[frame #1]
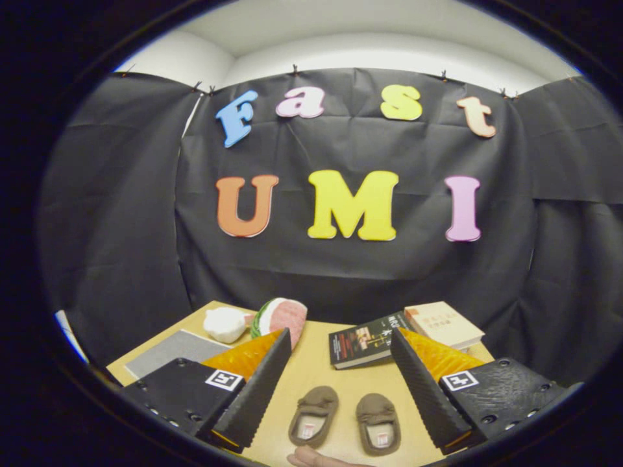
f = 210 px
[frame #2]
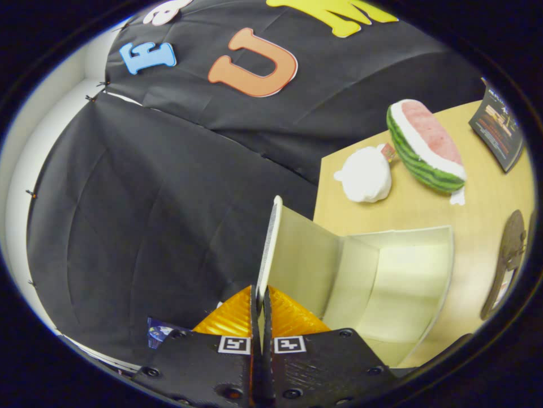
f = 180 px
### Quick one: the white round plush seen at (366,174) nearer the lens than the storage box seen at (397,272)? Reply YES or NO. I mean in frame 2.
NO.

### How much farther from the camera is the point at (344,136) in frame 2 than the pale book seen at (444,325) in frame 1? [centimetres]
26.8 centimeters.

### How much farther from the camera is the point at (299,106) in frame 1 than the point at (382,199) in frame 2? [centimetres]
40.1 centimeters.

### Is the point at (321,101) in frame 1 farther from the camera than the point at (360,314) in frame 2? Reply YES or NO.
YES.

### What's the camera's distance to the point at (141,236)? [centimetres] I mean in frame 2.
68.0 centimeters.

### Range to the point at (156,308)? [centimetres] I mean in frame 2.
66.8 centimeters.

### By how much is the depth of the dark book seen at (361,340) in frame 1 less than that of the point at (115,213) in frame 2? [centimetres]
10.6 centimeters.

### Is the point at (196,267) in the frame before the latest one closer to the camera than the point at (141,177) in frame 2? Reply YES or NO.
NO.

